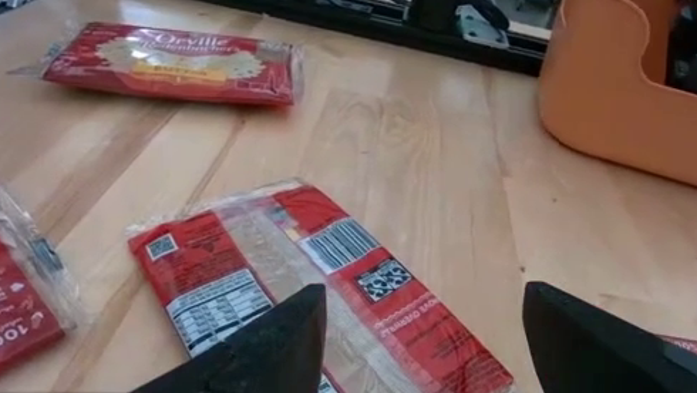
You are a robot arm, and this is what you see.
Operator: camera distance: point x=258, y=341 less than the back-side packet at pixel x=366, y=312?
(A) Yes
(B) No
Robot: A
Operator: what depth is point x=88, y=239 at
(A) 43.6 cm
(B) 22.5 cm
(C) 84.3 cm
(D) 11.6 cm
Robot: B
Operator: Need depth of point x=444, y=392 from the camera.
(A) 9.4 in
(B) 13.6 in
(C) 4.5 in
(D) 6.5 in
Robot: D
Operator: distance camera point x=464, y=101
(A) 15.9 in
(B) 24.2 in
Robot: A
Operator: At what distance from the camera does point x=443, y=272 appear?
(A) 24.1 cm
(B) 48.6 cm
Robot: A
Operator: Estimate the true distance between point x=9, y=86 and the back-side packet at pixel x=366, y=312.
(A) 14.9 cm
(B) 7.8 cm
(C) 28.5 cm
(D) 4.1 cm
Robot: C
